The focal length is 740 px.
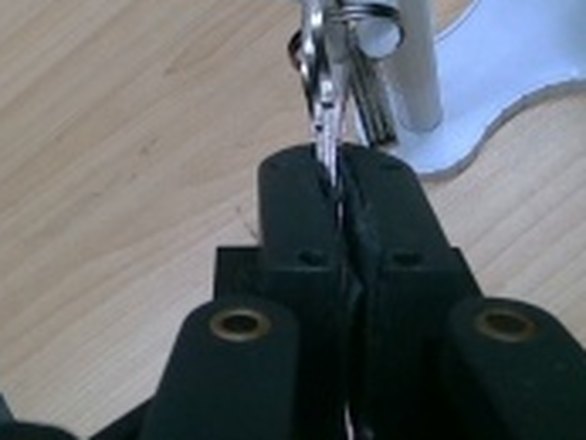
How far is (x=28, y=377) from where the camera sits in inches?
14.17

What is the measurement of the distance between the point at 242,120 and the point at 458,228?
113 millimetres

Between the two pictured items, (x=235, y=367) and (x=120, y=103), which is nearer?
(x=235, y=367)

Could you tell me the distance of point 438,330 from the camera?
0.263 ft

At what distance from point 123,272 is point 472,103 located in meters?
0.181

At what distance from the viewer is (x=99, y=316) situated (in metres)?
0.356

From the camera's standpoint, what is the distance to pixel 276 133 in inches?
13.76

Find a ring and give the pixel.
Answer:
[370,11]

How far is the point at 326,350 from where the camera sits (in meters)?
0.082

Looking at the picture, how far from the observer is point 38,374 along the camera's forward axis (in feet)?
1.178

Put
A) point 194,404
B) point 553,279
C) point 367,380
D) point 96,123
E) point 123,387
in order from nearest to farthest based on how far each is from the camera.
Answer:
point 194,404 < point 367,380 < point 553,279 < point 123,387 < point 96,123

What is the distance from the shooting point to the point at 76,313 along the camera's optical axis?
0.359 metres

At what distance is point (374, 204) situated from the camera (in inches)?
3.58

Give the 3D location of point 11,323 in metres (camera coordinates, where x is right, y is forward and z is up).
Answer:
(-0.141, 0.367, -0.052)

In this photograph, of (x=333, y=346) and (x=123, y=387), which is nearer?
(x=333, y=346)

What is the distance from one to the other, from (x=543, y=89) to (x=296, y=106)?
11.0 centimetres

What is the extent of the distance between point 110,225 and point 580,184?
218 millimetres

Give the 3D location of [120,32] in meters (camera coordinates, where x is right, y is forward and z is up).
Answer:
(-0.091, 0.376, 0.099)
